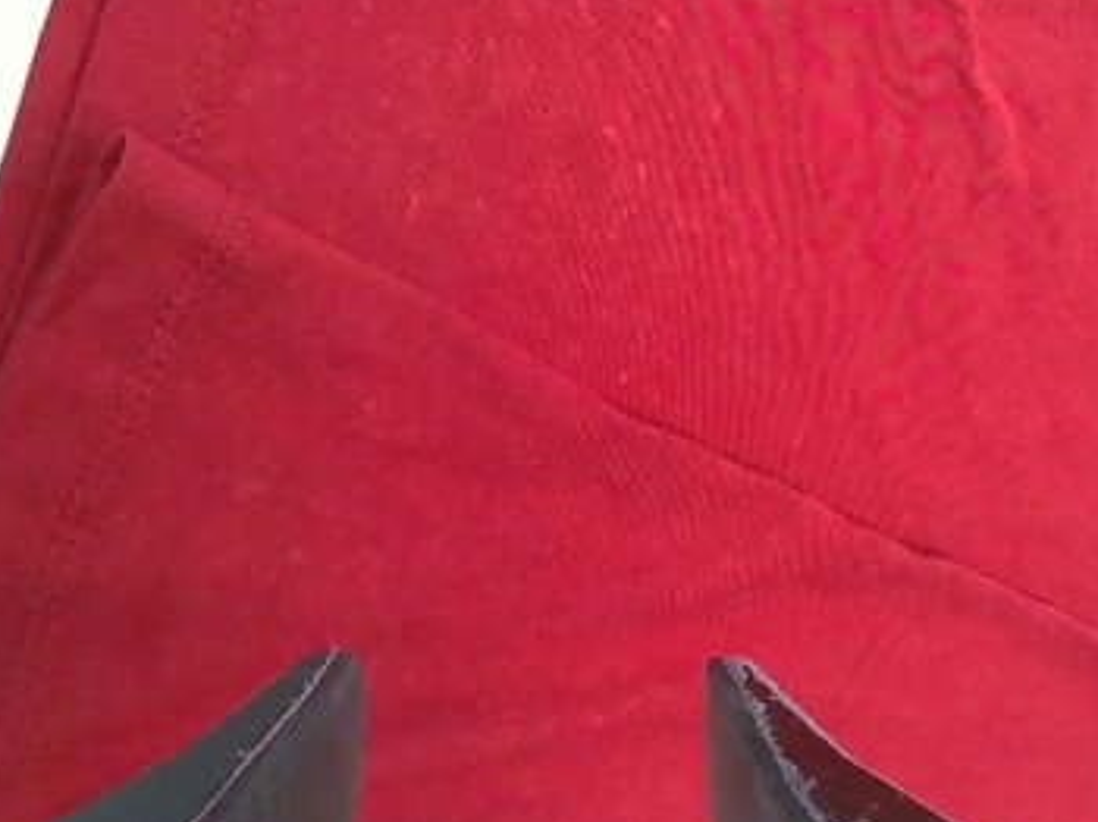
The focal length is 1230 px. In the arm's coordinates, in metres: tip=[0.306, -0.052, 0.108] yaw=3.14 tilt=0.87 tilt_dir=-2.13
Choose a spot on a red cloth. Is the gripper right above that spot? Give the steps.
Red cloth: at (908, 205)
Spot straight below the gripper: (269, 544)
Gap right in the picture ≈ 0.169 m
Gap up in the picture ≈ 0.071 m
Picture right, in the arm's axes = (cos(yaw), sin(yaw)) = (cos(3.14), sin(3.14)) = (-1.000, 0.002)
Picture up, in the arm's axes = (-sin(yaw), cos(yaw)) = (-0.002, -1.000)
Move = gap right * picture right + gap up * picture up = 0.169 * (-1.000, 0.002) + 0.071 * (-0.002, -1.000) = (-0.169, -0.071) m
Target = tip + move = (0.306, -0.052) + (-0.169, -0.071) = (0.137, -0.123) m
Length of the move = sqrt((-0.169)^2 + (-0.071)^2) = 0.183 m
Lined up (within 0.02 m)? 0.183 >= 0.02, so no
